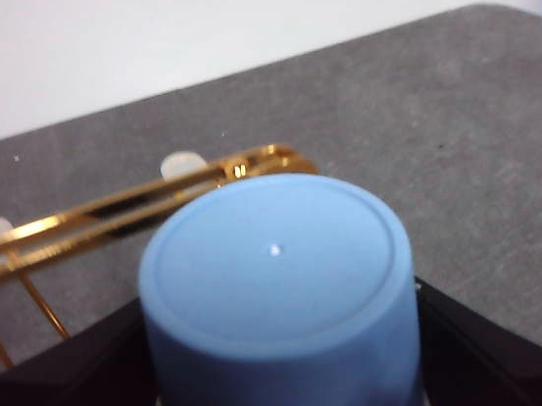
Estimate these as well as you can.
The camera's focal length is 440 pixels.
1. The spot at [419, 94] to the spot at [4, 405], how far? Answer in cm.
55.1cm
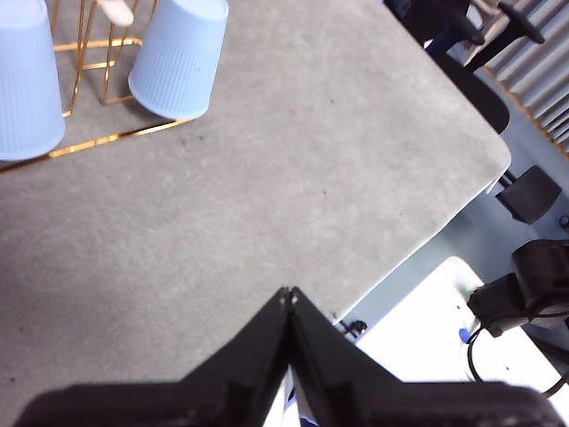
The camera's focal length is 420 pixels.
2. The spot at [372, 25] to the spot at [176, 334], how far? Answer in cm.
71.9cm
